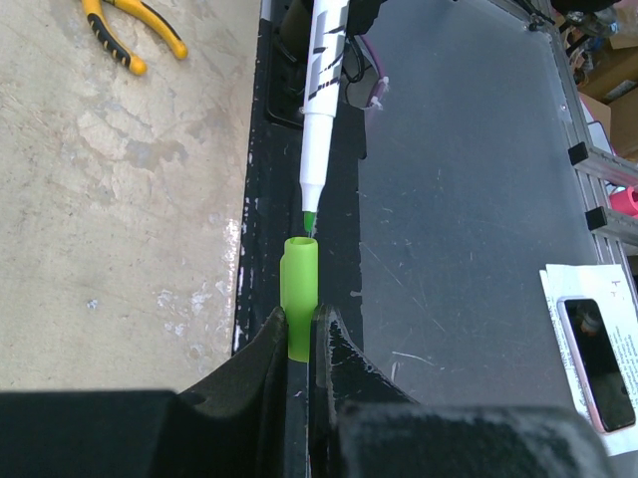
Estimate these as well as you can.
i need the depth for the green marker cap located at column 300, row 288
In m, please.
approx. 0.139 m
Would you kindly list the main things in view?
Marker, cap, gripper, pliers, phone, paper
Camera-to-phone located at column 600, row 362 range (m)?
approx. 0.497 m
Please estimate how far the green marker cap located at column 300, row 288 lies from the phone located at column 600, row 362. In m, please.
approx. 0.513 m
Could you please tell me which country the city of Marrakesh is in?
Morocco
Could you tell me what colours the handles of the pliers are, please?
The handles are yellow and black.
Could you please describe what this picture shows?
A dark gripper holds a green cap just below the tip of a white marker, above a worn surface with pliers on one side and a phone lying on paper on the other.
